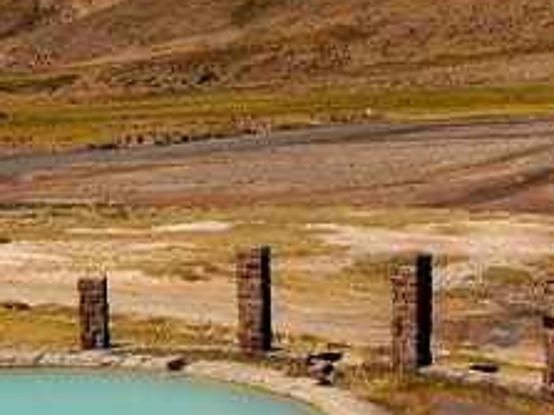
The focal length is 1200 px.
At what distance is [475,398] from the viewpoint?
61.8 ft

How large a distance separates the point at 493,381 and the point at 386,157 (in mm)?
46155

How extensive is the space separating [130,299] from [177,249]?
783 centimetres

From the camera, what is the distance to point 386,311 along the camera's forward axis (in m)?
29.8

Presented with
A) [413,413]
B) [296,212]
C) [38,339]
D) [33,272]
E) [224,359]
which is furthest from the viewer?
[296,212]

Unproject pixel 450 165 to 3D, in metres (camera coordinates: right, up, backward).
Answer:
(8.56, 2.05, -60.19)

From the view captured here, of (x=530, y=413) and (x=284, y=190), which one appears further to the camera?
(x=284, y=190)

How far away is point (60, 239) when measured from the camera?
43.3 metres

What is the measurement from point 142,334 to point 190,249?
521 inches

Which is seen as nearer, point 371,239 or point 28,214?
point 371,239

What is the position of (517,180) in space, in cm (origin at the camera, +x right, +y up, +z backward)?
(1070, 118, -5442)

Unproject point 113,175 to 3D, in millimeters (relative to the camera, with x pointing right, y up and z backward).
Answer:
(-8932, 1754, -64879)

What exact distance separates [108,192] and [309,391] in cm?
4071

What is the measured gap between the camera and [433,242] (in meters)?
39.1

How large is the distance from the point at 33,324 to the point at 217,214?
20.4m

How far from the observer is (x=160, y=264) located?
37.0 meters

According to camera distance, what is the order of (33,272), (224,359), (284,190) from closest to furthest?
(224,359)
(33,272)
(284,190)

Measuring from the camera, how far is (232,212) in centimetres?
4834

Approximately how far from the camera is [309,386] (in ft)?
61.6

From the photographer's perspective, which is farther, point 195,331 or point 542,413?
point 195,331

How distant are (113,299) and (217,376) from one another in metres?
12.9

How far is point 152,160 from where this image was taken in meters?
71.2

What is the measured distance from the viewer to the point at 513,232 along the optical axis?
132 ft
